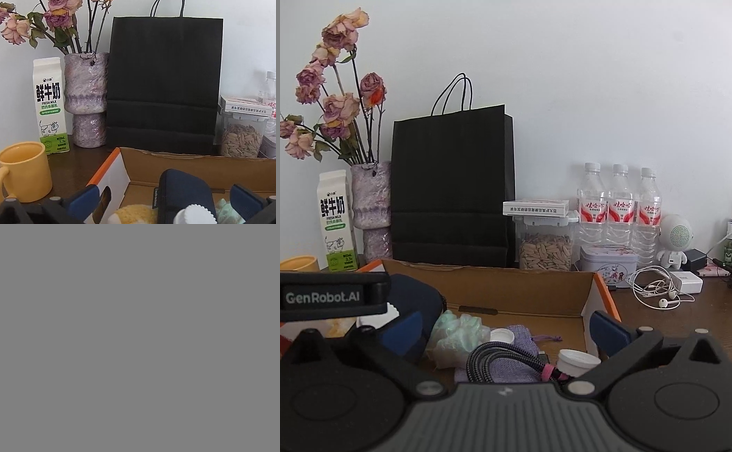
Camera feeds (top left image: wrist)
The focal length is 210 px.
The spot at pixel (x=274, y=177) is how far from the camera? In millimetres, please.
About 295 millimetres.
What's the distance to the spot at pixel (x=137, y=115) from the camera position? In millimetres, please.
About 476 millimetres.
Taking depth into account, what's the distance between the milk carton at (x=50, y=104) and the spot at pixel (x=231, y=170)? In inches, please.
About 16.2 inches.
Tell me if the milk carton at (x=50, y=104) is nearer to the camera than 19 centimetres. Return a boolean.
False
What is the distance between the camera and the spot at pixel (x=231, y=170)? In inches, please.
About 12.2 inches.
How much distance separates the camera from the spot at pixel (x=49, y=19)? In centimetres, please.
About 37.7 centimetres.
